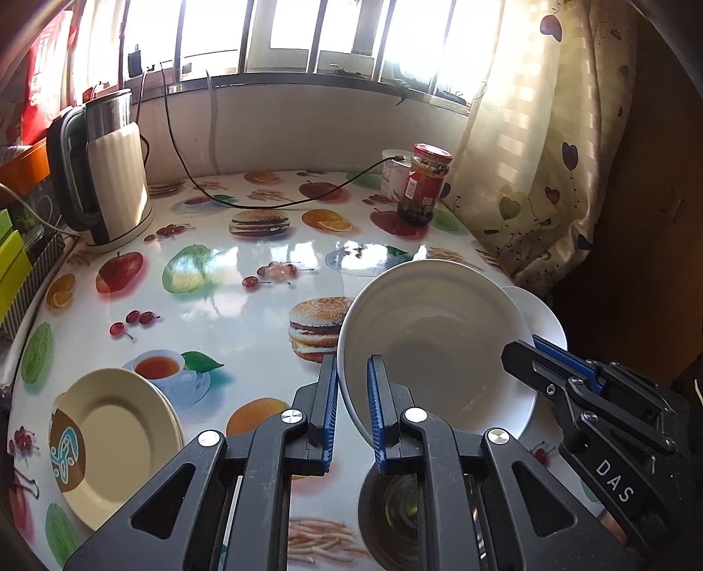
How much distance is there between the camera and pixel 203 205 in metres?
0.406

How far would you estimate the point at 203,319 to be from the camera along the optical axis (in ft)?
0.833

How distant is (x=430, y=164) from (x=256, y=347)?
1.174 feet

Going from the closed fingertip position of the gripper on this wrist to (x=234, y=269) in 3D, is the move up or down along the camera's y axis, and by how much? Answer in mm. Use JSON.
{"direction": "up", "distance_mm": 65}

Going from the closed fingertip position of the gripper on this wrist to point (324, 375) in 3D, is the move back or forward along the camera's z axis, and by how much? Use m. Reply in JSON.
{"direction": "back", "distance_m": 0.028}

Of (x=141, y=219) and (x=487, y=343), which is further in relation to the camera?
(x=141, y=219)

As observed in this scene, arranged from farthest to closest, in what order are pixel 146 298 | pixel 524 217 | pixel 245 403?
pixel 524 217 → pixel 146 298 → pixel 245 403

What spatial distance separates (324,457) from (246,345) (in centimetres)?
19.9

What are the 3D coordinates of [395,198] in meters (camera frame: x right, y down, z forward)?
(0.089, -0.187, 0.498)

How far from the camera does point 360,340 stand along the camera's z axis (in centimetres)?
13.6

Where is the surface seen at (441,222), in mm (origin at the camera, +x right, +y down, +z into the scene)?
(177, -138, 484)

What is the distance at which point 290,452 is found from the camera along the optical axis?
6.9 centimetres

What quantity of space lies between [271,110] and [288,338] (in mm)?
467

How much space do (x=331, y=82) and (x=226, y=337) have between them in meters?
0.517

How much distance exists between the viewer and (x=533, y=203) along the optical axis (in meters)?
0.500

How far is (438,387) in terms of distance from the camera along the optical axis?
14.9 cm

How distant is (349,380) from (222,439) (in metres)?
0.067

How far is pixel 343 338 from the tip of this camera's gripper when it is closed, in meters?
0.019

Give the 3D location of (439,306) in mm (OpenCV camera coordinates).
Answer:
(55, 7, 158)

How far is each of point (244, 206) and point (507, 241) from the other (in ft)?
1.802

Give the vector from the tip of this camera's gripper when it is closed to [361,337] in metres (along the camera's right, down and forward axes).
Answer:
(0.006, -0.013, 0.006)

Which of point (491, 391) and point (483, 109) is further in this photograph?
point (483, 109)

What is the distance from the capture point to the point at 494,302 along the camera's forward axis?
147mm

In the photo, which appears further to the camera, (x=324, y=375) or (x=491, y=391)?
(x=491, y=391)

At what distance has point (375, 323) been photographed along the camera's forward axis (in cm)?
14.3

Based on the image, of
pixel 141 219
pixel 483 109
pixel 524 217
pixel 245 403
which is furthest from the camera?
pixel 524 217

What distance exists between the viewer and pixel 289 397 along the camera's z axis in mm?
218
